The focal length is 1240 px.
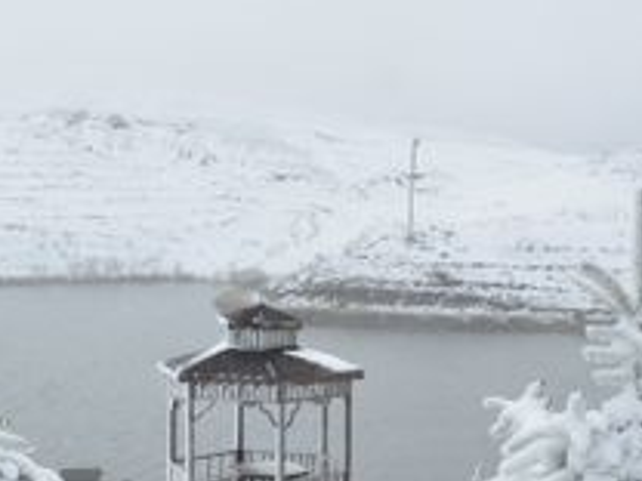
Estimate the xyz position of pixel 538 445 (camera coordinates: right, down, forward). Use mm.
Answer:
(941, 889, 5276)

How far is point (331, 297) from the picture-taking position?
257 feet

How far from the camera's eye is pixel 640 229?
5.74 metres

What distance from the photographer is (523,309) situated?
2880 inches

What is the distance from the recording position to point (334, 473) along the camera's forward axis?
23144mm

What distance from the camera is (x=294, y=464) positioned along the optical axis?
2294 centimetres

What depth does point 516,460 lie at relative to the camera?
5.31 m

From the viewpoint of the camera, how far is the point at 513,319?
7084 cm

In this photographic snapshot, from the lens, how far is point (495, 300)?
75.3 m

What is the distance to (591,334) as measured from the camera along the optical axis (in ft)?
17.8
